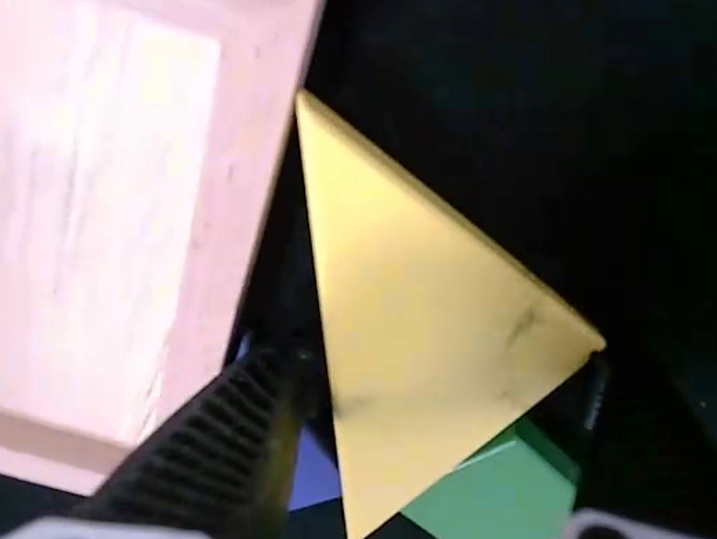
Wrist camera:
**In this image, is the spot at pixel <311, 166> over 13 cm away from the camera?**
No.

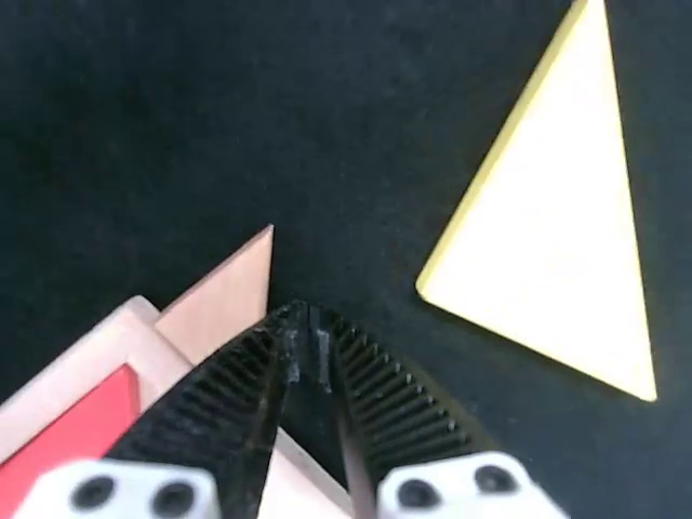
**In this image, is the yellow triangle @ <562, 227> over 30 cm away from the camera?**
No.

